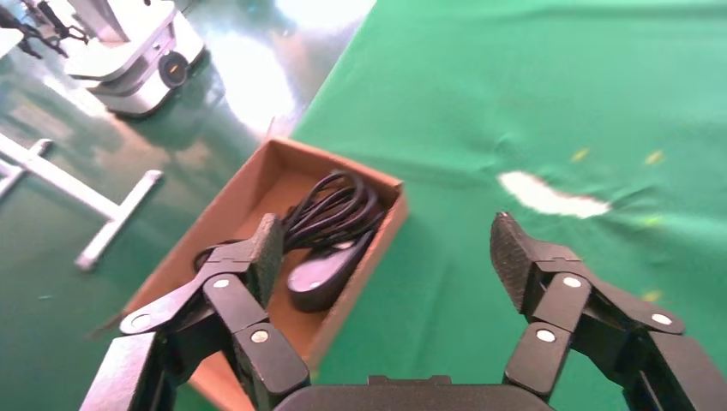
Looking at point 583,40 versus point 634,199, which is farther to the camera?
point 583,40

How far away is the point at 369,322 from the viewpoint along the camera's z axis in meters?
0.35

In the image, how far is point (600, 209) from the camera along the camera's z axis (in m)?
0.35

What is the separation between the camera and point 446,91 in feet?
1.55

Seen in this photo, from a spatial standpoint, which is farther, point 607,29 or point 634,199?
point 607,29

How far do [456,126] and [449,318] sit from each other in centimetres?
22.6

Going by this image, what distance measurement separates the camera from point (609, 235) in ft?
1.11

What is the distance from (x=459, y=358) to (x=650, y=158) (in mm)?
270

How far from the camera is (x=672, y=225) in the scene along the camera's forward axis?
12.89 inches

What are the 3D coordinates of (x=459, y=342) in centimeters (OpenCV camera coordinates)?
(8.2, 11.5, 32.4)

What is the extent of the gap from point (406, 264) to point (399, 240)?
0.03 meters

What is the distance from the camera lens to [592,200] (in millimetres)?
357

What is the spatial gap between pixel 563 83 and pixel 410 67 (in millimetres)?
193

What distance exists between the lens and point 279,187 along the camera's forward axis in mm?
448

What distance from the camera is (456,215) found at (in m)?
0.38

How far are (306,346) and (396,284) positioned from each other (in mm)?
102

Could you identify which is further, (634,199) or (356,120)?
(356,120)

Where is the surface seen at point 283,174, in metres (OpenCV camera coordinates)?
(-0.099, -0.044, 0.456)

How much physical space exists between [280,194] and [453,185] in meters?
0.20

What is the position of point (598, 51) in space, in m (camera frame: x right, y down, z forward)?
(0.281, -0.190, 0.443)

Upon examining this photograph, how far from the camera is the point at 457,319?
334 mm
